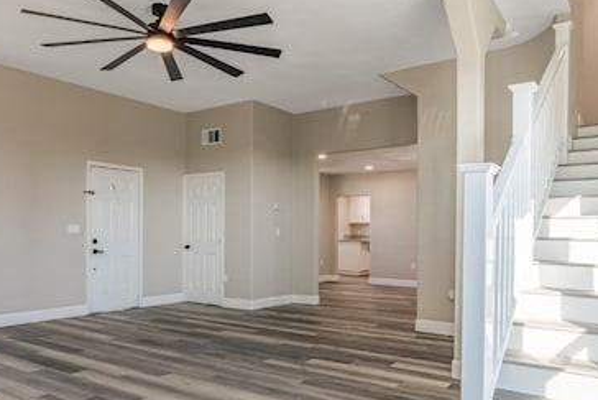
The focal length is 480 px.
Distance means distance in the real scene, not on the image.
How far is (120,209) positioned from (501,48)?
17.4ft

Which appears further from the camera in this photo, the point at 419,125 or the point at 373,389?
the point at 419,125

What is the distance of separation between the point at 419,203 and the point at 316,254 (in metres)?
2.44

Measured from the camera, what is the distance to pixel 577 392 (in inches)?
89.5

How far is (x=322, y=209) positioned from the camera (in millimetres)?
11645

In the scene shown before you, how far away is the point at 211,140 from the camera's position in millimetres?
7698

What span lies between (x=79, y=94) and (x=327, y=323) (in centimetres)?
446

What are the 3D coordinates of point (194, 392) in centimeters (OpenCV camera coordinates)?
(-74, 136, 329)

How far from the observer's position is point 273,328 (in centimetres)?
564

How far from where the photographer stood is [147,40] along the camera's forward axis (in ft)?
12.7

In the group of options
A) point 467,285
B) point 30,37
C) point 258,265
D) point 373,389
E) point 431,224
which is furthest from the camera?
point 258,265

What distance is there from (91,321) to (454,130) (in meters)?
4.93

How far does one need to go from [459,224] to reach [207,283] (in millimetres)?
4988

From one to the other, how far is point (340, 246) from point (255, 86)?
7.08m

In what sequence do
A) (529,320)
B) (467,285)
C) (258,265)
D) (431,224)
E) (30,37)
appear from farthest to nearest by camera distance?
(258,265)
(431,224)
(30,37)
(529,320)
(467,285)

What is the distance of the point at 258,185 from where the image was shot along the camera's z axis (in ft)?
24.2

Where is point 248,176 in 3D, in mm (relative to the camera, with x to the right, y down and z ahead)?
(-768, -326, 7268)

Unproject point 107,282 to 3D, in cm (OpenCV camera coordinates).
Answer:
(-273, 118, 665)

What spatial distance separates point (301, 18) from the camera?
4.64 metres

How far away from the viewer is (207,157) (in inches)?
303

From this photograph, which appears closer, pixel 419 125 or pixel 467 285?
pixel 467 285

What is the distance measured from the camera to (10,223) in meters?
5.55

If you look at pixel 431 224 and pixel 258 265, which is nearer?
pixel 431 224
